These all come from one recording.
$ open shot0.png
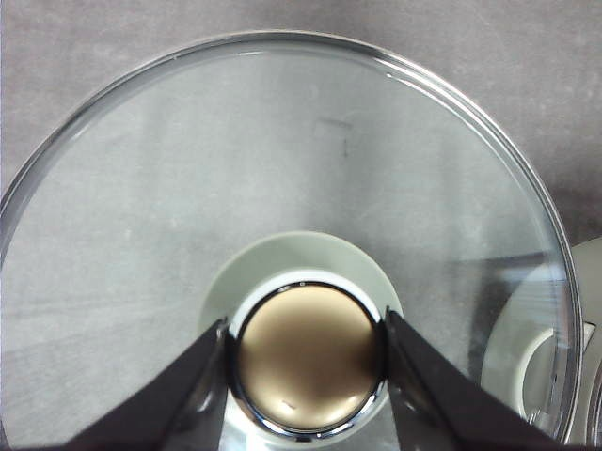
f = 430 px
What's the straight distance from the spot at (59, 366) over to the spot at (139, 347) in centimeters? approx. 6.1 cm
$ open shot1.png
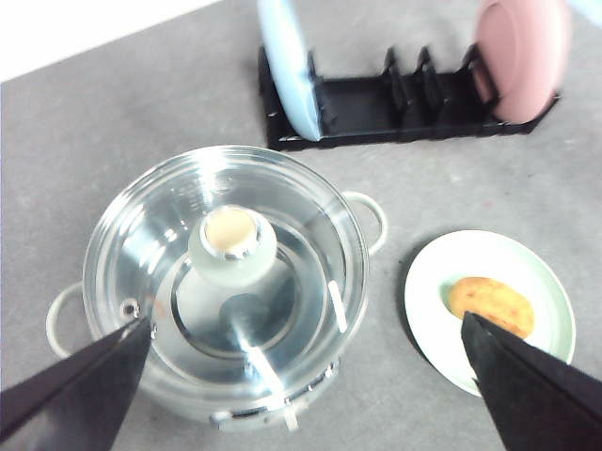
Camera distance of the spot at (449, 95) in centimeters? approx. 67.6 cm
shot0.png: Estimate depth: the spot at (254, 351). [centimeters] approx. 10.8 cm
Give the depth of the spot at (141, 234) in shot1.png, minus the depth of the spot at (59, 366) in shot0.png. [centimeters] 6.3 cm
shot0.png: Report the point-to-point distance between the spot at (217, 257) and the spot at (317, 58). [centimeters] approx. 21.3 cm
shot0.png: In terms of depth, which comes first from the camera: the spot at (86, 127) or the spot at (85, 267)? the spot at (86, 127)
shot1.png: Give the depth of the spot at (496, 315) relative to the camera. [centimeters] approx. 47.2 cm
